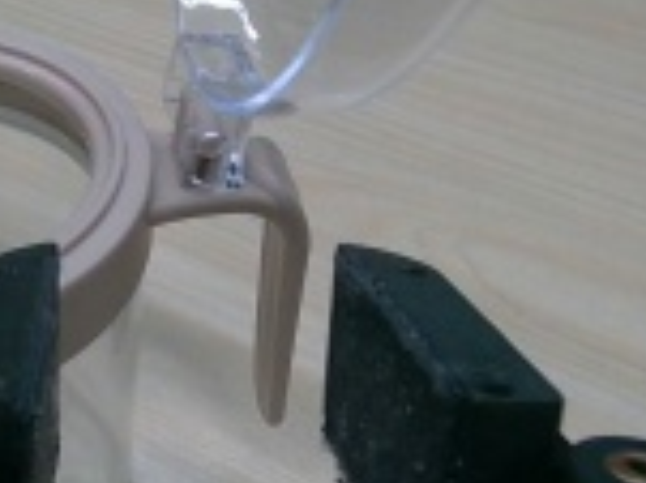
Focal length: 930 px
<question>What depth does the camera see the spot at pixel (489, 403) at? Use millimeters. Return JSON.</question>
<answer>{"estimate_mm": 77}</answer>
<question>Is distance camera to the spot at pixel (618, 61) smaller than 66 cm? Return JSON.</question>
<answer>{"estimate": true}</answer>
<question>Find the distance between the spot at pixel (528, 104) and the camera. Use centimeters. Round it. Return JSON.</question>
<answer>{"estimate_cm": 36}</answer>
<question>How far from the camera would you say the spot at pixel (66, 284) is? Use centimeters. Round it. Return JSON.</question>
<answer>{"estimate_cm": 12}</answer>
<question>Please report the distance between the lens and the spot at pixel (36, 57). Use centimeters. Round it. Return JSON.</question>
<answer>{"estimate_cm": 16}</answer>
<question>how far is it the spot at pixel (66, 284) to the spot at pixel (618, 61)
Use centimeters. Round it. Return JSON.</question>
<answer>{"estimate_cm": 32}</answer>
